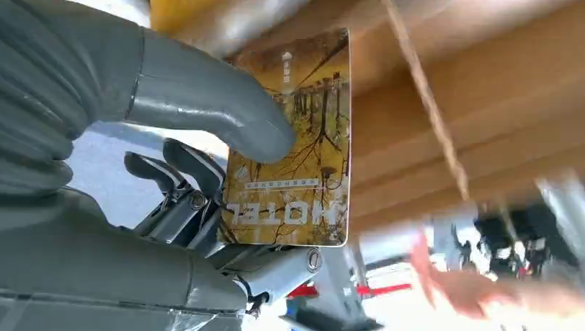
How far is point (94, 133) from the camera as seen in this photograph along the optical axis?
150.6cm

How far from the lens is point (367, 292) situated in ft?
5.84

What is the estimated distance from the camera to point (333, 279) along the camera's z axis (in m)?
1.34

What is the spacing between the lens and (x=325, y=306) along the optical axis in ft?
4.31
